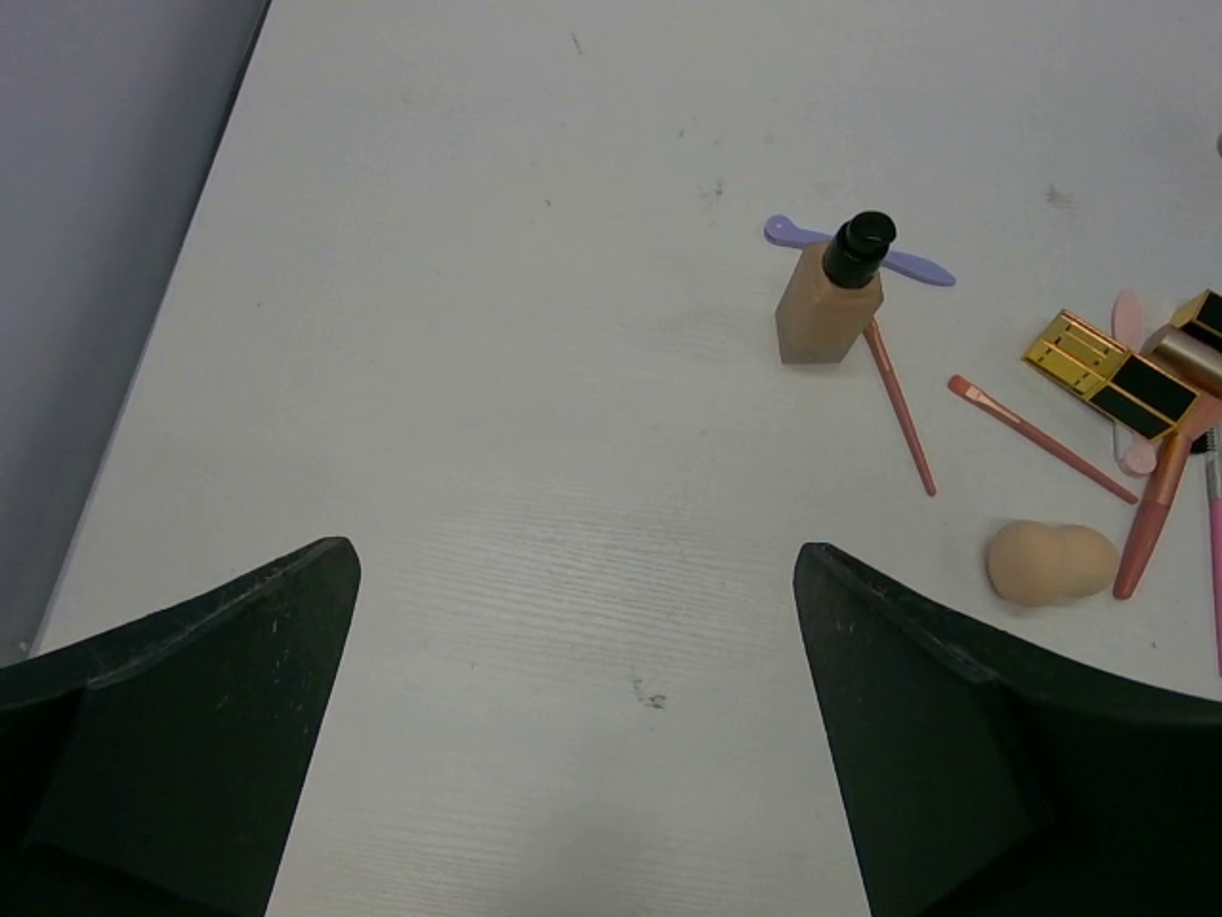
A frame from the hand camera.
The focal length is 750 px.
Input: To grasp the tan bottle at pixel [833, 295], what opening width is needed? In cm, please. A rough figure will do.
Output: 4 cm
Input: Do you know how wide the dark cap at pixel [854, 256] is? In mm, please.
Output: 21 mm
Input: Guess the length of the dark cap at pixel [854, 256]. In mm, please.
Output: 32 mm
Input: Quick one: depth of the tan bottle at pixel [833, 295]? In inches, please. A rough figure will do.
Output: 13 in
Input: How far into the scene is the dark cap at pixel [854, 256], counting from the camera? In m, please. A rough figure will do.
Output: 0.30 m
